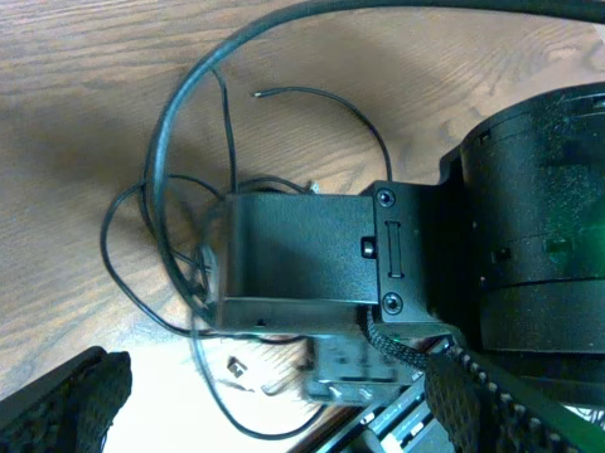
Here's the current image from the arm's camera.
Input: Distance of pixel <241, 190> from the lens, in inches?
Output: 16.3
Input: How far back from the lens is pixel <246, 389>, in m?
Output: 0.368
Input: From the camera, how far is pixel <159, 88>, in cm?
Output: 40.5
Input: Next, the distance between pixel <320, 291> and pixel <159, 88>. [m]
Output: 0.350
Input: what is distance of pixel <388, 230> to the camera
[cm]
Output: 14.3
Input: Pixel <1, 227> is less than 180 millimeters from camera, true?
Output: No
